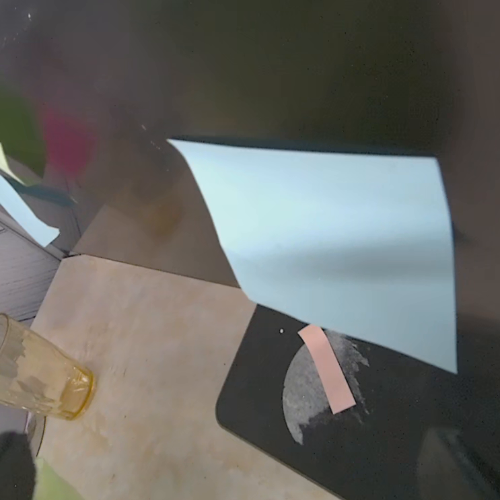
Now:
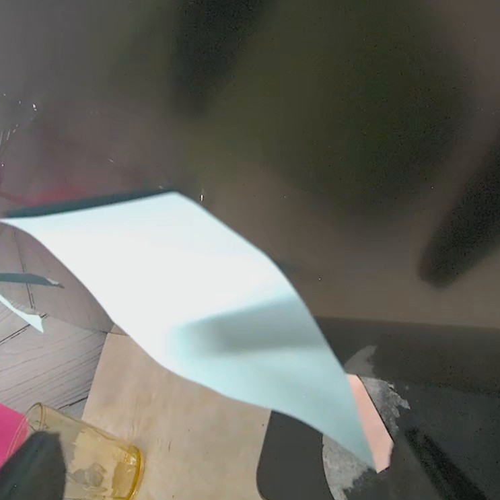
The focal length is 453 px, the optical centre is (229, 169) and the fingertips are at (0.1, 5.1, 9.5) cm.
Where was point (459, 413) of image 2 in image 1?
[414, 374]
